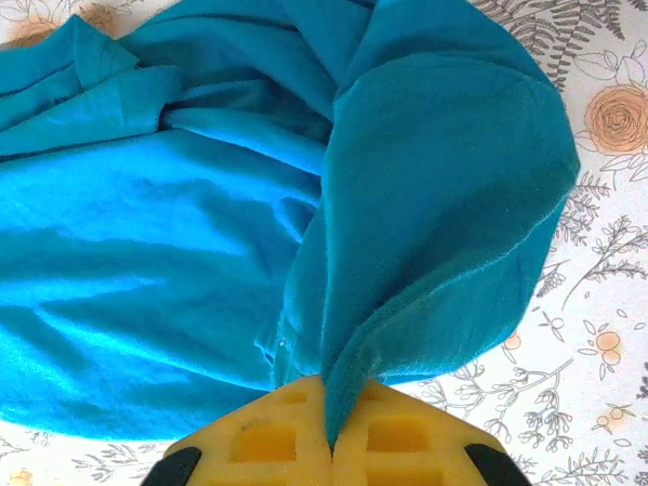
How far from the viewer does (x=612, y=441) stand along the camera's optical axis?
24.7 centimetres

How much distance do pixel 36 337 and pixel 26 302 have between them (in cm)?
2.2

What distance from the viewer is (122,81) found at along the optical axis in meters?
0.230

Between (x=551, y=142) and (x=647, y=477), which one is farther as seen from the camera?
(x=647, y=477)

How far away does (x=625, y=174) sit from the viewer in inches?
9.42

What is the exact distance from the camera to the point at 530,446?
253 millimetres

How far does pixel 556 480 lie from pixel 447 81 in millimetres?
240

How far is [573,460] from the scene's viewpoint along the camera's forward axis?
9.85 inches

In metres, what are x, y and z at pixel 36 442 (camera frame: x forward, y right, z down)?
(0.287, -0.196, 0.136)

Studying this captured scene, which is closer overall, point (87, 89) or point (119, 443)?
point (87, 89)

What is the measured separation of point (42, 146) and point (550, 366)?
0.324 meters

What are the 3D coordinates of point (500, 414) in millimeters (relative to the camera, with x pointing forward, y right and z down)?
(254, 106, 103)

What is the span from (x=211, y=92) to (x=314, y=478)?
229 millimetres

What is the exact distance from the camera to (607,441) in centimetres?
24.8

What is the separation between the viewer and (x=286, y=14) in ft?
0.802

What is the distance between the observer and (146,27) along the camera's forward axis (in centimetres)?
25.6

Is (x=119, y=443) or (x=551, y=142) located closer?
(x=551, y=142)

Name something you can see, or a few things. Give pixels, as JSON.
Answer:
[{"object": "t-shirt", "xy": [442, 195]}]
